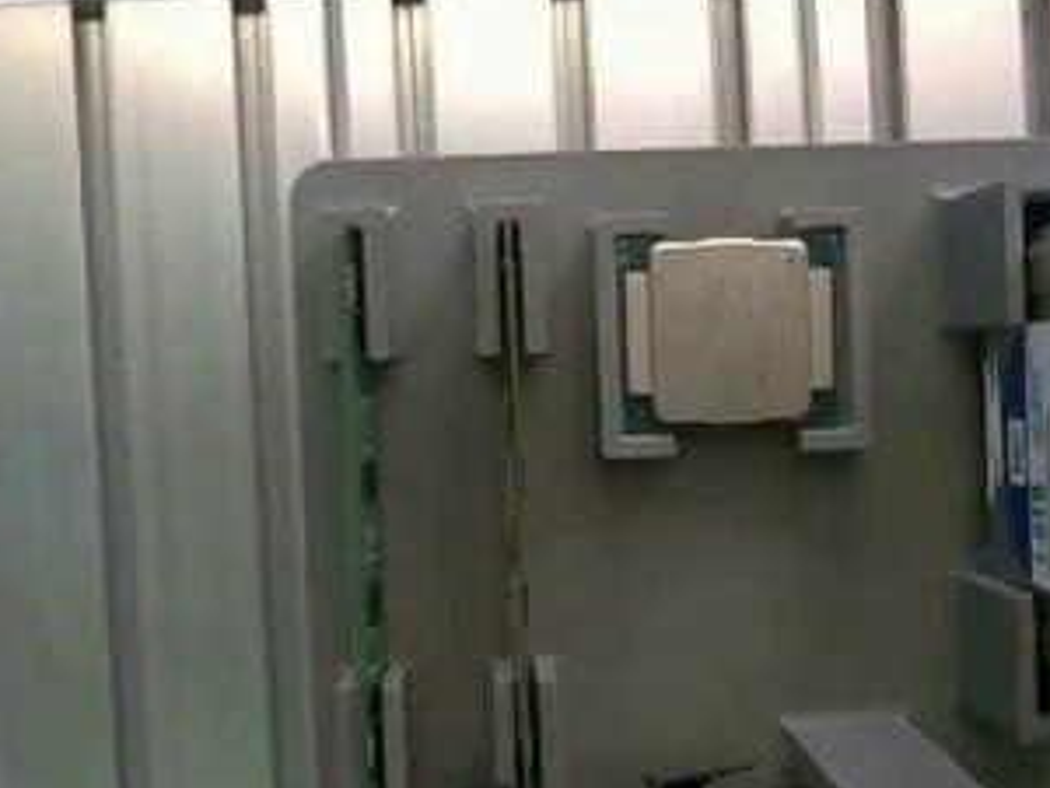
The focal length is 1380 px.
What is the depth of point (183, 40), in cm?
34.4
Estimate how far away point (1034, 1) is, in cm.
35.5
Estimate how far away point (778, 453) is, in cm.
34.1
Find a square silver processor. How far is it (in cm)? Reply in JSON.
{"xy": [726, 337], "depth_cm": 32.7}
